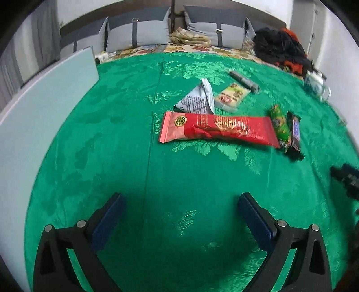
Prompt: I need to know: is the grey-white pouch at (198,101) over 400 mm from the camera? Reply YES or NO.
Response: NO

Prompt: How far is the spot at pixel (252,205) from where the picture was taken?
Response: Approx. 88 mm

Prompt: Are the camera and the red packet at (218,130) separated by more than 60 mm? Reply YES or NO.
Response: YES

